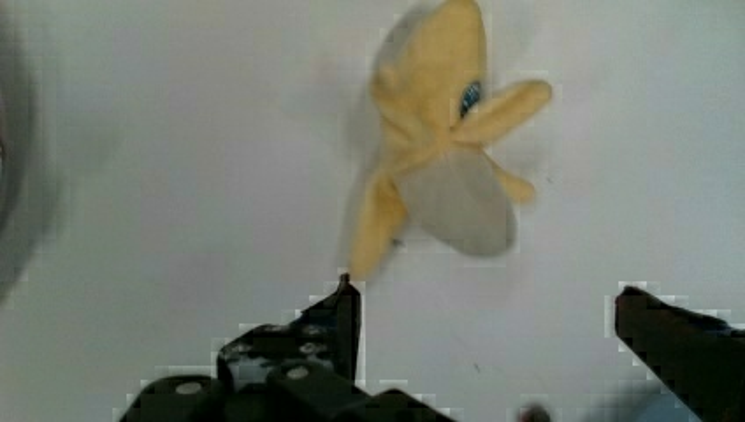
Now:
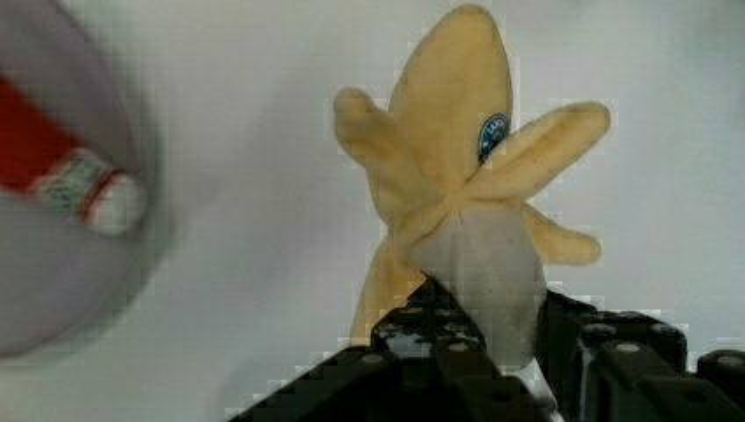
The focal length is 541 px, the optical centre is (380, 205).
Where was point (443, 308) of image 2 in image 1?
on the gripper
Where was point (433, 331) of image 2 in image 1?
on the gripper
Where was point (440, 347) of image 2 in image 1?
on the gripper
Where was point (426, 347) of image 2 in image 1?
on the gripper
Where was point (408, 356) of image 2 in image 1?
on the gripper
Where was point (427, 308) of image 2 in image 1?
on the gripper
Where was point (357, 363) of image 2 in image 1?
on the gripper
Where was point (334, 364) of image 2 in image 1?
on the gripper
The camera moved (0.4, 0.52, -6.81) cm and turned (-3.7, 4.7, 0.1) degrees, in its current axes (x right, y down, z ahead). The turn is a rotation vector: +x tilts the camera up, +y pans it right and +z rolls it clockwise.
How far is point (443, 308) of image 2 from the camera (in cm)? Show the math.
In image 1: it moves with the camera, so can't triangulate
Estimated depth ≈ 13.9 cm
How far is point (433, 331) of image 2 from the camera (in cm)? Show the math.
In image 1: it moves with the camera, so can't triangulate
Estimated depth ≈ 12.4 cm
